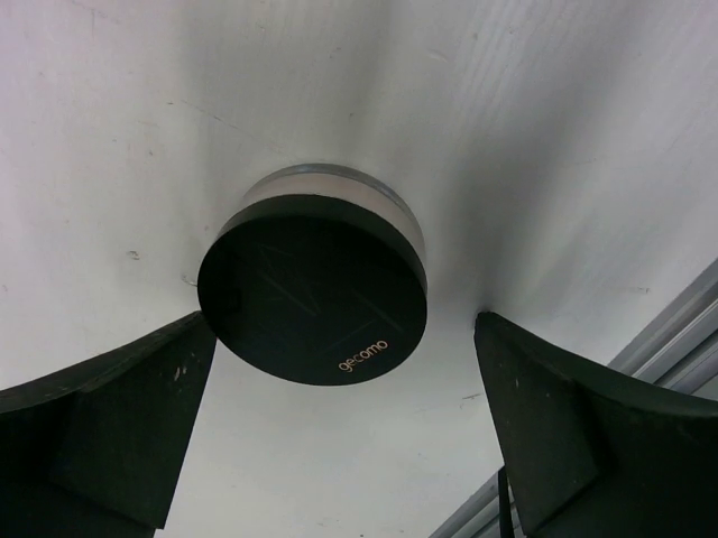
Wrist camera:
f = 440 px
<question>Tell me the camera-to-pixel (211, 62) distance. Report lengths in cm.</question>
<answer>Roughly 10.7 cm.</answer>
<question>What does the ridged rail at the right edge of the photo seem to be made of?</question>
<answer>Metal, probably aluminium</answer>
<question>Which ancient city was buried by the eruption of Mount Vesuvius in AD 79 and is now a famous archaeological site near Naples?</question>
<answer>The city was Pompeii.</answer>
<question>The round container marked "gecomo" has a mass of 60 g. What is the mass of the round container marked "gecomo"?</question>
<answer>60 g</answer>
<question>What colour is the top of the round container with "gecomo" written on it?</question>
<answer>The top of the container is black.</answer>
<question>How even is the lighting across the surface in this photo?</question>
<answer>The lighting is uneven, with soft shadows falling across the pale surface.</answer>
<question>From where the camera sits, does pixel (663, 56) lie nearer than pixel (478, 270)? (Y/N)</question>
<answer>Y.</answer>
